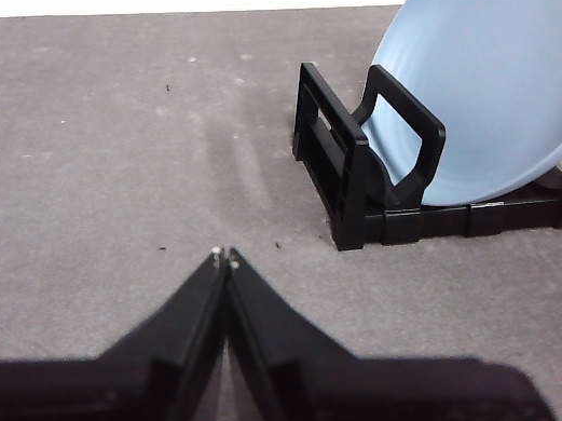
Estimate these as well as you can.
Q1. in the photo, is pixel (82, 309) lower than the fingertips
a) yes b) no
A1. a) yes

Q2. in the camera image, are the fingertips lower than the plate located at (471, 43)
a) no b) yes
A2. b) yes

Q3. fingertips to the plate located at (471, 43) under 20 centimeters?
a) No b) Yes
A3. a) No

